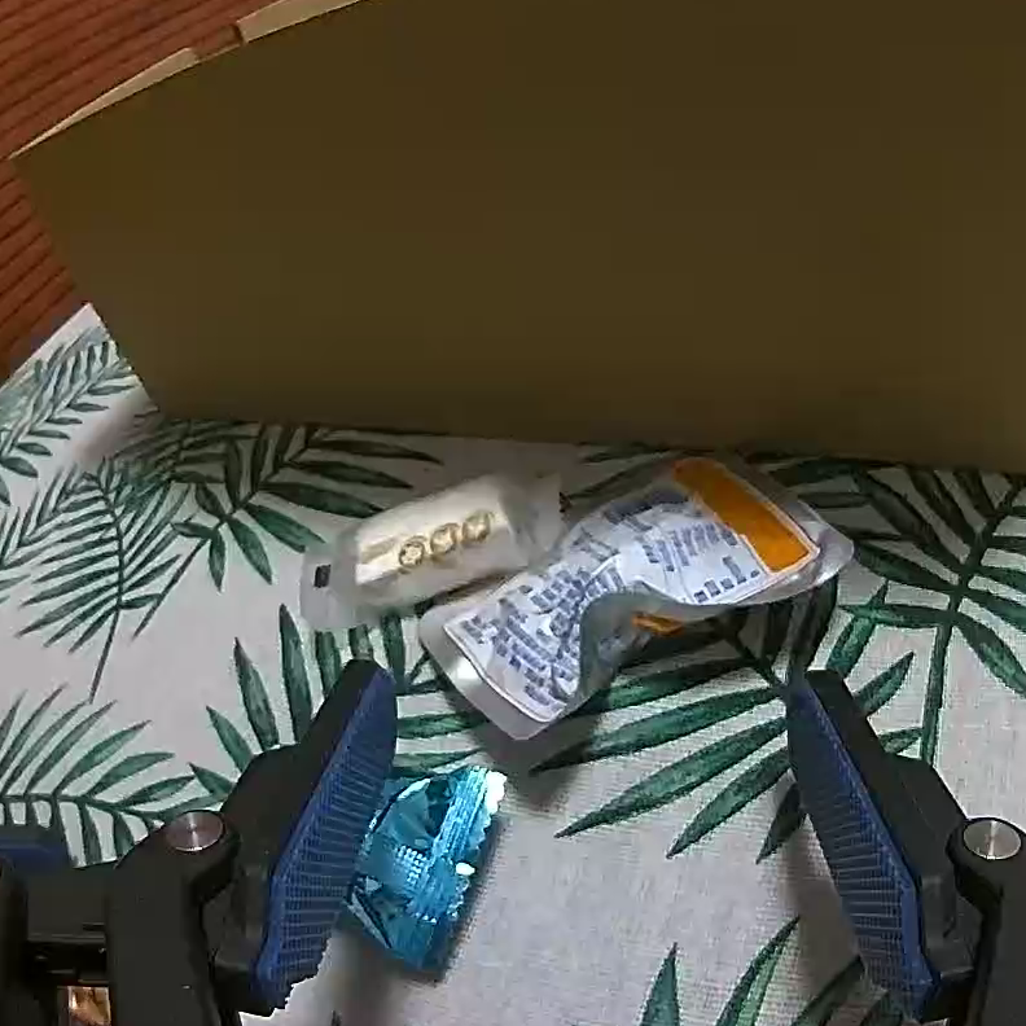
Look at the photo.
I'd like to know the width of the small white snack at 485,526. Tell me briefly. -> Approximately 2.3cm.
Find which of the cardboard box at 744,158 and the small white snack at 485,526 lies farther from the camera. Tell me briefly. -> The small white snack, I'd say.
